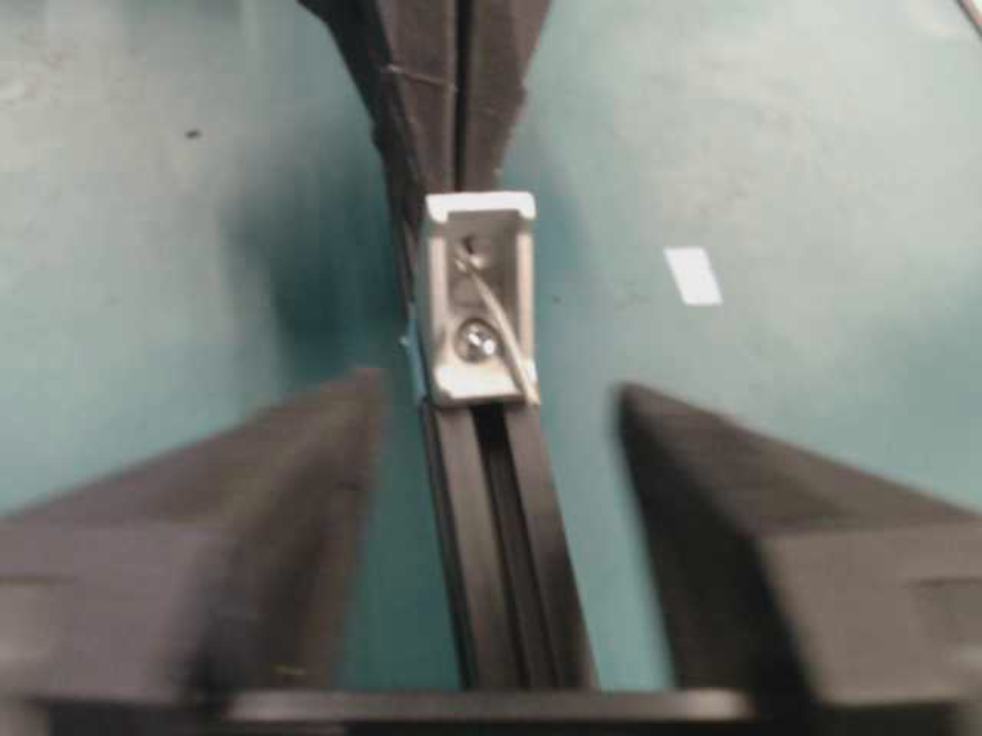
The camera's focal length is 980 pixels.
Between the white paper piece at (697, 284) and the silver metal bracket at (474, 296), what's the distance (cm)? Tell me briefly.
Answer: Around 8.7 cm.
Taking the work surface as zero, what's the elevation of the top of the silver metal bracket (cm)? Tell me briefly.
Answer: It reaches 6.3 cm.
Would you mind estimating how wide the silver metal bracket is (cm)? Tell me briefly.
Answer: Close to 2.1 cm.
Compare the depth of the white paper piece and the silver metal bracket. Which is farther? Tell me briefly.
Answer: It would be the white paper piece.
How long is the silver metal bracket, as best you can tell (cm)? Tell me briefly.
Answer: Somewhere around 3.7 cm.
